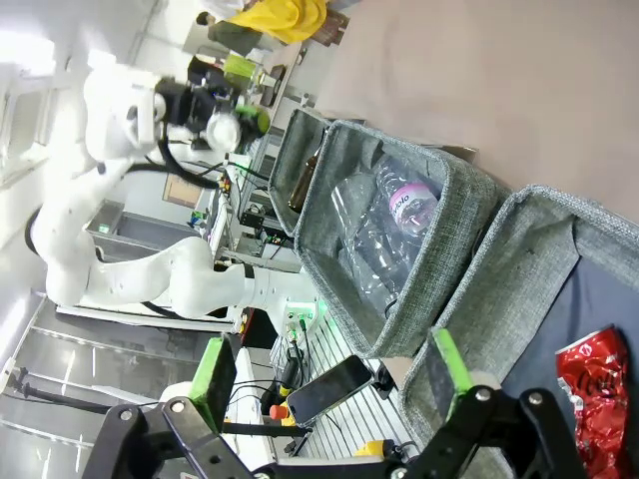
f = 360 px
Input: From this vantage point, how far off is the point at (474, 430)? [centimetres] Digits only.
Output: 8.1
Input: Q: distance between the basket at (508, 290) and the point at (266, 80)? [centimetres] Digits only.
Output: 224.8
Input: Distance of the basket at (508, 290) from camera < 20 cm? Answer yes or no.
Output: no
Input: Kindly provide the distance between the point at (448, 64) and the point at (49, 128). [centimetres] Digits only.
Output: 327.7
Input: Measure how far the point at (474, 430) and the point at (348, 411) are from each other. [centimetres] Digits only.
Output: 72.8
